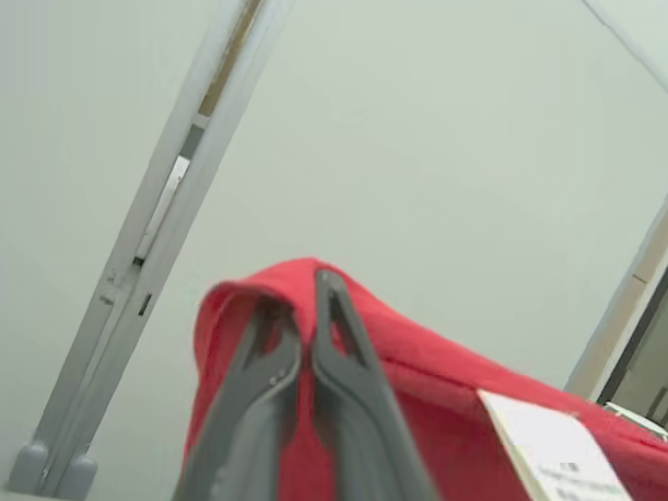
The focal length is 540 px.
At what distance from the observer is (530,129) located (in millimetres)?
989

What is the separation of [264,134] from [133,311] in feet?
1.024

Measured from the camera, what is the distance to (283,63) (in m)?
0.744

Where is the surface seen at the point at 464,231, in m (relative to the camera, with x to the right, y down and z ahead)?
(0.232, -0.034, 0.980)

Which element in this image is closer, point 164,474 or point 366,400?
point 366,400

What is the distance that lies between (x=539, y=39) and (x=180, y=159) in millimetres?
644

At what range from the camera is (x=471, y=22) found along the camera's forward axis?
0.869 meters

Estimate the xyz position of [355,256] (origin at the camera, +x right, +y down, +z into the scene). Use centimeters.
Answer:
(3.6, 1.0, 88.3)

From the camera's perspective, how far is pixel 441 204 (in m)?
0.939

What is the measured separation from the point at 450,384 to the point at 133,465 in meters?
0.812

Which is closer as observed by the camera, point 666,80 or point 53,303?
point 53,303

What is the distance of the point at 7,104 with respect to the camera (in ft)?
1.974

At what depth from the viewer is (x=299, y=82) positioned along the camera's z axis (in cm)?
76.3

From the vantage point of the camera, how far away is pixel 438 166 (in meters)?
0.916

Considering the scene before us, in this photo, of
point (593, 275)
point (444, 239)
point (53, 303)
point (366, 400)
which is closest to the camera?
point (366, 400)

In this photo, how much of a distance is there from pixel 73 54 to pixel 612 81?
3.103 feet

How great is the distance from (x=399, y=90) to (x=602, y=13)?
1.467 ft

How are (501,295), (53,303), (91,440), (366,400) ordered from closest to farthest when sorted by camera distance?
(366,400)
(53,303)
(91,440)
(501,295)

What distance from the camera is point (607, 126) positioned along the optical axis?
108.0cm

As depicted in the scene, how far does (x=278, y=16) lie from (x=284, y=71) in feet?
0.233

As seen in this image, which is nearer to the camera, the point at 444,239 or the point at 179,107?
the point at 179,107

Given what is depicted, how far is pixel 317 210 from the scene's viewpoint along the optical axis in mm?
830

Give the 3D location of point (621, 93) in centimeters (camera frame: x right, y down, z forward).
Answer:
(55.2, -30.2, 107.1)
